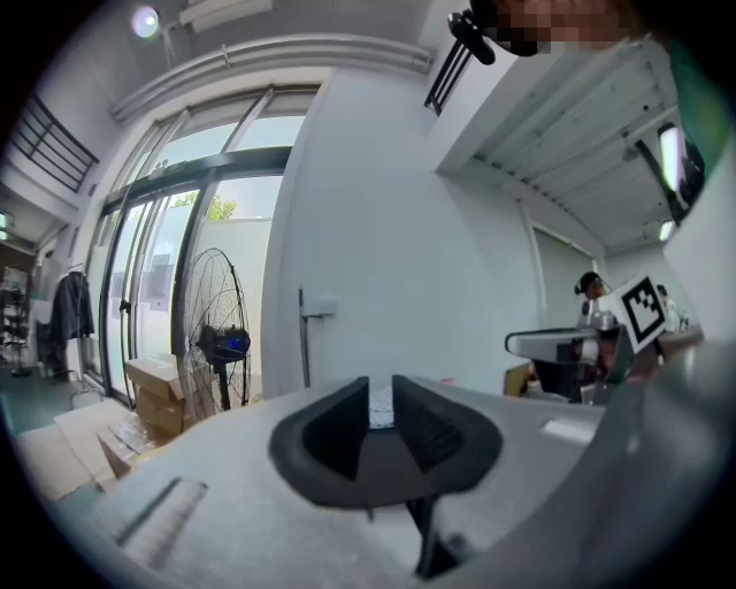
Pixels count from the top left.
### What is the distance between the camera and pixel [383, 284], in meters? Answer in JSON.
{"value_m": 1.024}

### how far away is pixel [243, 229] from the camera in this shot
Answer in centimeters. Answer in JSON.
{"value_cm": 120.3}

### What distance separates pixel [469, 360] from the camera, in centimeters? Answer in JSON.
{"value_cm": 108.6}

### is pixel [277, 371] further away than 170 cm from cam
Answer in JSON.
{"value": false}

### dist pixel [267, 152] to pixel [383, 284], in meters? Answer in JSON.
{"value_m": 1.712}

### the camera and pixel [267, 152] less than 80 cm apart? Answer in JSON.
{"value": false}

